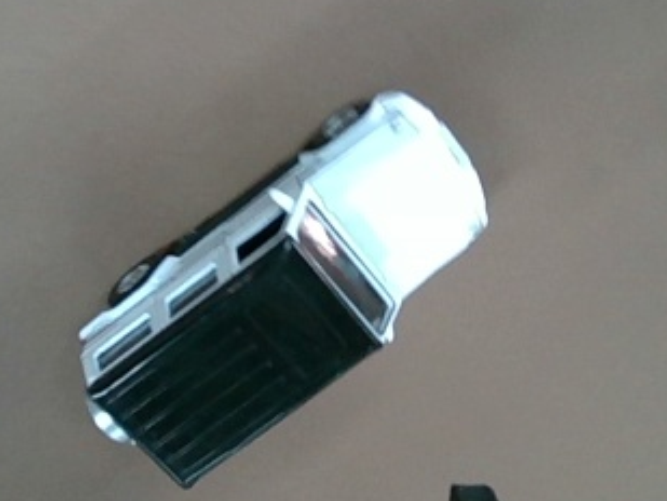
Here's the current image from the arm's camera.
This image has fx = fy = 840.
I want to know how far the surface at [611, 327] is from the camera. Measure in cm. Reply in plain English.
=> It's roughly 29.8 centimetres from the lens.
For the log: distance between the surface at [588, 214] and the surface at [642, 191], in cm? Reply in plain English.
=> That's roughly 1.9 centimetres.
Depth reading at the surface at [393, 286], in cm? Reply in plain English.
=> Approximately 24.8 centimetres.
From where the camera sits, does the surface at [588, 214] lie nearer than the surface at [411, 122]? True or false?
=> false
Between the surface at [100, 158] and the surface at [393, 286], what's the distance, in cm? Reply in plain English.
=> It's about 9.6 centimetres.
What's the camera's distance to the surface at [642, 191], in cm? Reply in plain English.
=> I'd estimate 28.1 centimetres.
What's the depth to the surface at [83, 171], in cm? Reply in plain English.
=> I'd say 25.0 centimetres.
